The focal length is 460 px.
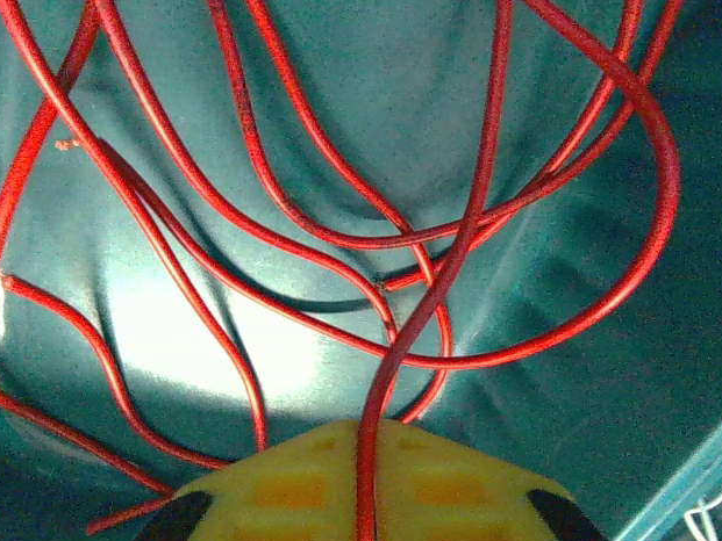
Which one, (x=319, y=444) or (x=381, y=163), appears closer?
(x=319, y=444)

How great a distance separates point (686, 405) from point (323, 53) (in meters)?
0.104

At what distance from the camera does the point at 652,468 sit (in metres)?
0.088

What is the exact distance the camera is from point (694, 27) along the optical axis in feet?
0.329

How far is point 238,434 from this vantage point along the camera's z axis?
15.0 centimetres

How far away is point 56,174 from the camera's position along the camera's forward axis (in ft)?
0.347

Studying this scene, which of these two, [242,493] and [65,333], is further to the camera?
[65,333]

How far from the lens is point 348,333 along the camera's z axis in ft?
0.439

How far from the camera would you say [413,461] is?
0.072 m

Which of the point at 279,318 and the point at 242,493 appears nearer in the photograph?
the point at 242,493

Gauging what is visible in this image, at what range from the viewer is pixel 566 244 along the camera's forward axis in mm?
121

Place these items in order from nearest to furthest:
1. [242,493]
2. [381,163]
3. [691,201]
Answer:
[242,493], [691,201], [381,163]

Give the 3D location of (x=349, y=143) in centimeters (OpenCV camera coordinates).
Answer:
(-0.3, -3.1, 11.2)

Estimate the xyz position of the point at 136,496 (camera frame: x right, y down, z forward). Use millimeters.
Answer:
(-73, 73, 145)

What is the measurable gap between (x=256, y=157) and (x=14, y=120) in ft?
0.172

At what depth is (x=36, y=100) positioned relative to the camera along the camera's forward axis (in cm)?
9.8

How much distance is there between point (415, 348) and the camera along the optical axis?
0.143 metres

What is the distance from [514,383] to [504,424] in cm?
1.2

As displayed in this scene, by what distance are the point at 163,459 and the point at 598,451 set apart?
13.0 centimetres

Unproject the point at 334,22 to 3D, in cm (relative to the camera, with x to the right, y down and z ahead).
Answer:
(-0.6, -5.5, 10.0)

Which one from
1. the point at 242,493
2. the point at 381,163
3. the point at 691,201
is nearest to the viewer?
the point at 242,493

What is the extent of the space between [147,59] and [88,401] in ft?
0.327

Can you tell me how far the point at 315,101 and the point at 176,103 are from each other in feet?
0.104
